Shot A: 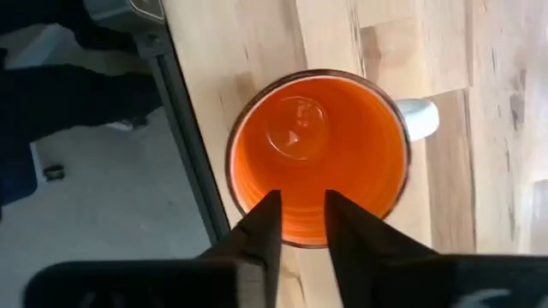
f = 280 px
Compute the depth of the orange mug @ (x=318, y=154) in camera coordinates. about 22.3 cm
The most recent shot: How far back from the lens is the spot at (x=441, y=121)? about 23.4 cm
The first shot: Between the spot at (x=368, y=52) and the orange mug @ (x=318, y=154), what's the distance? about 8.8 cm
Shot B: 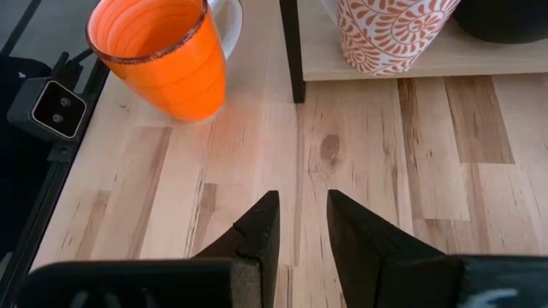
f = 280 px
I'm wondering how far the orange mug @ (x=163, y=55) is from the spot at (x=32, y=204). about 20.6 cm
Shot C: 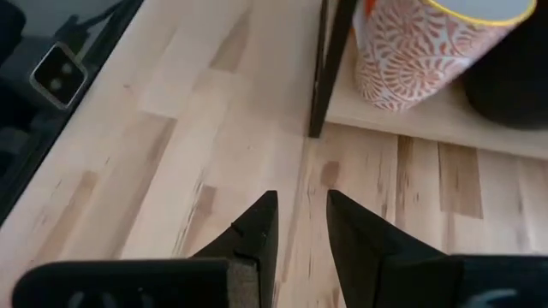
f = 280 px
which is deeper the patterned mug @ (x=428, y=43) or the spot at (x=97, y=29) the spot at (x=97, y=29)
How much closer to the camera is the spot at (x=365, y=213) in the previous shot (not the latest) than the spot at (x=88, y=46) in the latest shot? 19.2 cm
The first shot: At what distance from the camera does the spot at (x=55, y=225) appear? about 108.7 cm
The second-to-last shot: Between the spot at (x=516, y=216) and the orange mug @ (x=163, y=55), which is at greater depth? the spot at (x=516, y=216)
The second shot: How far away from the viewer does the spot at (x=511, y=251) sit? about 20.6 cm
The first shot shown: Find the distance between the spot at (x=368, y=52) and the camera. about 21.5 cm
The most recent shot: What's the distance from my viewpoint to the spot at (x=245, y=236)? about 6.7 cm
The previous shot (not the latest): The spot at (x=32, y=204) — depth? about 25.7 cm
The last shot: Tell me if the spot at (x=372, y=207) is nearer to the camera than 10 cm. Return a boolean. false
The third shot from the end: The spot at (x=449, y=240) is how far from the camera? about 26.9 cm
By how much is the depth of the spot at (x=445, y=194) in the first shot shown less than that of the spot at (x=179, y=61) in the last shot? 4.4 cm
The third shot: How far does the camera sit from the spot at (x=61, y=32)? about 24.4 cm
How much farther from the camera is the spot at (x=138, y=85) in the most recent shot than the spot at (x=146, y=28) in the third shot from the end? 9.6 cm
